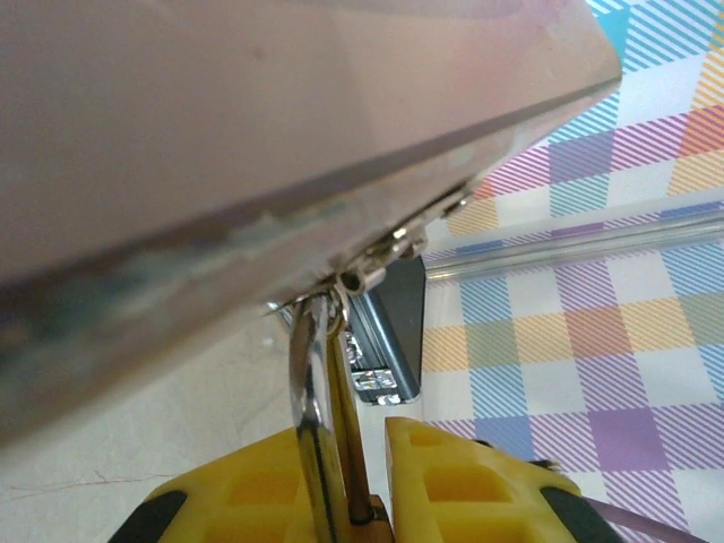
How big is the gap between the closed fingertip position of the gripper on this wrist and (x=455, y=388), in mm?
739

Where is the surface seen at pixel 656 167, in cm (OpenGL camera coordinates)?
(46.1, 16.1, -67.3)

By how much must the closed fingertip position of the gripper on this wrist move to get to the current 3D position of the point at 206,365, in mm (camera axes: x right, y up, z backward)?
(-85, -17, -158)

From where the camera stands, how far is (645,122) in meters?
0.603

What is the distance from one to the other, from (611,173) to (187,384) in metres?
0.698

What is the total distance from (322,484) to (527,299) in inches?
32.63

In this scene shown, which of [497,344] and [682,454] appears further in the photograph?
[497,344]

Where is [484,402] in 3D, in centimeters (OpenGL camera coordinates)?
(22.2, -22.2, -76.0)

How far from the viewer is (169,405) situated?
0.220 metres

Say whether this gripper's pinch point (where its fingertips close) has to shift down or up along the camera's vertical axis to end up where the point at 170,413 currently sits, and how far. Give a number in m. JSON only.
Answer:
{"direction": "down", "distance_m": 0.035}

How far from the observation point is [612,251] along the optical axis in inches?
31.68

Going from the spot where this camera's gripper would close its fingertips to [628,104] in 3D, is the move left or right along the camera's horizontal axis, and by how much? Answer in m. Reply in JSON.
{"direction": "right", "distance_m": 0.359}

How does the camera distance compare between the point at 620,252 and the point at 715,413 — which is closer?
the point at 715,413

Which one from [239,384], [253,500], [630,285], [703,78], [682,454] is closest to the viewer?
[253,500]

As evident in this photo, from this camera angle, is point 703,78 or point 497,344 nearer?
point 703,78

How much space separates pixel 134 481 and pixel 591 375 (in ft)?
2.360

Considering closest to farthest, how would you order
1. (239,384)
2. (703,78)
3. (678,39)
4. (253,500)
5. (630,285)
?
(253,500) < (239,384) < (678,39) < (703,78) < (630,285)

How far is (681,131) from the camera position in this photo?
2.012 feet

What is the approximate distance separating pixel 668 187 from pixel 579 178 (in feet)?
0.483

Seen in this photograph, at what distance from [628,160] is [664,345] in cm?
30.1

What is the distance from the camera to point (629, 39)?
507 mm

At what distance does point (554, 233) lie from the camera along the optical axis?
0.821 m

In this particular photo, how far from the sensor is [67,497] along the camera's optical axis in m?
0.165

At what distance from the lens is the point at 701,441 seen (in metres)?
0.626

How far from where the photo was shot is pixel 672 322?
71.6cm

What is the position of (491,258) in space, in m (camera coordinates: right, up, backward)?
(0.265, 0.028, -0.866)

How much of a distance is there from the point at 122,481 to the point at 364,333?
22.4cm
